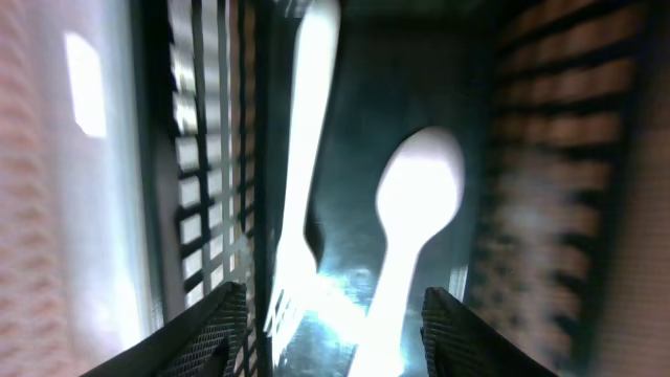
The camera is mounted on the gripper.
Which way should the gripper move sideways to back away from the white plastic spoon near 417,181, right or left, from the camera's view? Left
Were the photo printed and hung upside down on a wall, which of the white fork near 319,25 or the white plastic spoon near 417,181 would be seen nearer the floor? The white fork
